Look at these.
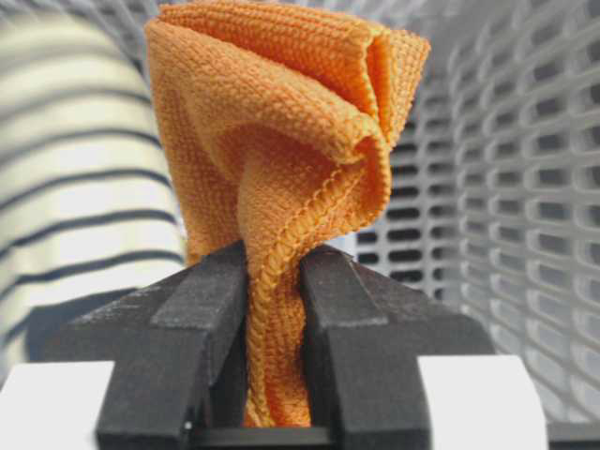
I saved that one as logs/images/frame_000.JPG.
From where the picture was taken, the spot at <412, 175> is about 36.8 cm away.
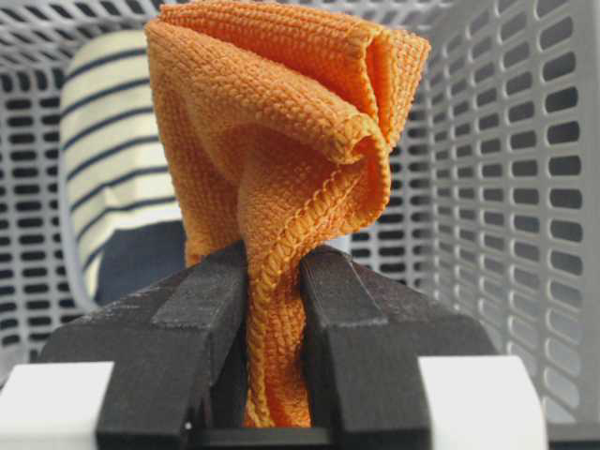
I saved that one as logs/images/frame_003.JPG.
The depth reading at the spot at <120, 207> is 37.9 cm.
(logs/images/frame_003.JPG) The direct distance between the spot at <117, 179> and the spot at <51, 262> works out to 14.1 cm.
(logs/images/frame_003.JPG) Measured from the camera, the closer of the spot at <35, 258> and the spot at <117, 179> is the spot at <117, 179>.
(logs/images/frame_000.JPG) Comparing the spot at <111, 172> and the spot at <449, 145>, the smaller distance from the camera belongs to the spot at <111, 172>.
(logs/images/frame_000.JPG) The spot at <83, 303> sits 26.3 cm from the camera.
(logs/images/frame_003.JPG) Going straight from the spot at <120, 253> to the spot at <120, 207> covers 2.9 cm.
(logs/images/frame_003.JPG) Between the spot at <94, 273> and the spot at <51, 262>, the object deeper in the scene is the spot at <51, 262>.
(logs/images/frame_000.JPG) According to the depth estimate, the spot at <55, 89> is 26.8 cm from the camera.
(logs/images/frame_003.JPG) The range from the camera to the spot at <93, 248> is 38.6 cm.
